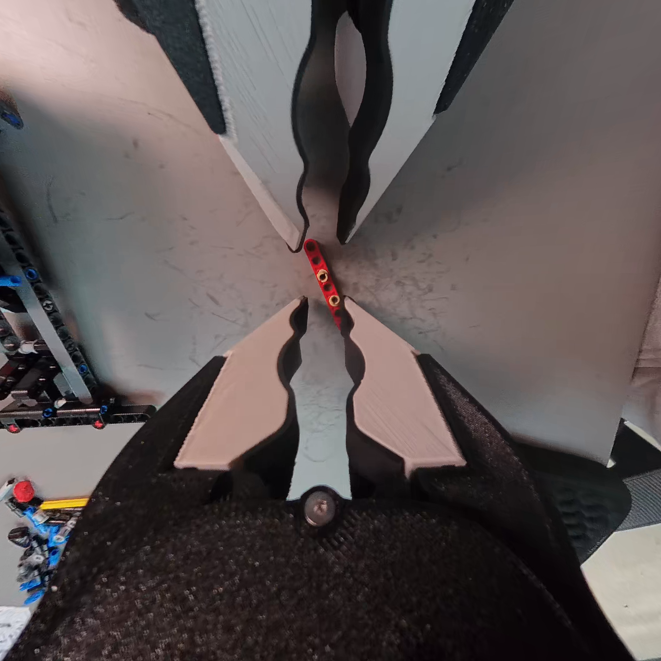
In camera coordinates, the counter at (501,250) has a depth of fifteen centimetres.
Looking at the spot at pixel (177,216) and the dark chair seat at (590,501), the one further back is the dark chair seat at (590,501).
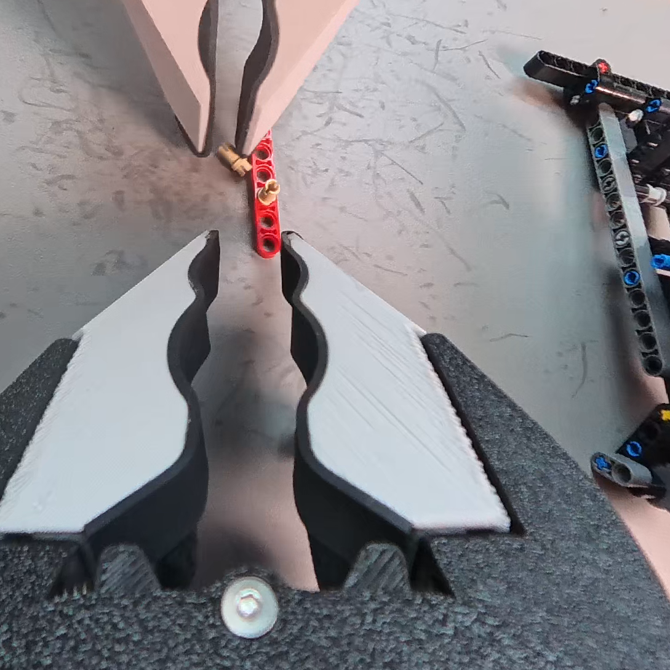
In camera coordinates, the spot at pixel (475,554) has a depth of seven centimetres.
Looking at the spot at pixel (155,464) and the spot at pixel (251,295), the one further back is the spot at pixel (251,295).
